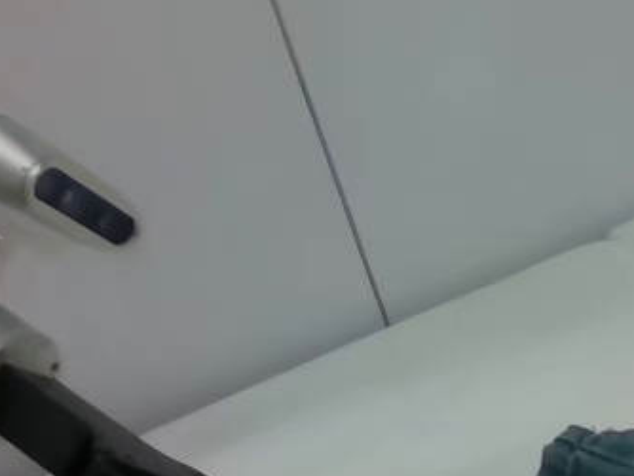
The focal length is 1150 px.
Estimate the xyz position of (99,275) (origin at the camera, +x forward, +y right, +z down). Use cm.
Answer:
(87.2, -16.0, 2.9)

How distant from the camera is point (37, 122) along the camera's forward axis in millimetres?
847

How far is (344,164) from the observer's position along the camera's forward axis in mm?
913

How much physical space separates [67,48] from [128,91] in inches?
2.00

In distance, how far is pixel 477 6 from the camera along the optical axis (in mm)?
928

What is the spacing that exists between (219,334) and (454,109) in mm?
262

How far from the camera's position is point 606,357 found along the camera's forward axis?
66.8cm

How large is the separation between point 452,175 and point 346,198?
3.64 inches

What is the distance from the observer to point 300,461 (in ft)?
2.255

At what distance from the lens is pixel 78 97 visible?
85.3 cm

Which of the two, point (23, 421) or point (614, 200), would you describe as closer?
point (23, 421)

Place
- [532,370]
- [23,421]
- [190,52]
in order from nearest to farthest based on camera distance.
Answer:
[23,421]
[532,370]
[190,52]

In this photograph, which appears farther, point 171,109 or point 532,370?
point 171,109

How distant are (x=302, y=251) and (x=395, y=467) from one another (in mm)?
314

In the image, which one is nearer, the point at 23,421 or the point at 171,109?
the point at 23,421

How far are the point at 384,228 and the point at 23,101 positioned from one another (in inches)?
11.34

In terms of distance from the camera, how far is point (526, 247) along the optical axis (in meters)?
0.963

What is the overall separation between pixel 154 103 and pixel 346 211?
0.170 metres

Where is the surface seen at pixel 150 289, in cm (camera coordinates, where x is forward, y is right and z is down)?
(88.4, -12.5, 3.9)

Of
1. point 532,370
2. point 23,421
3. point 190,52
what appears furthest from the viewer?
point 190,52

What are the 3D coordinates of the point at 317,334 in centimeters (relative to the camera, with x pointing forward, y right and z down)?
(92.3, 0.1, 7.8)

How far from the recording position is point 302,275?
914 millimetres

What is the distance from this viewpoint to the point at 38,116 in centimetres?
84.7
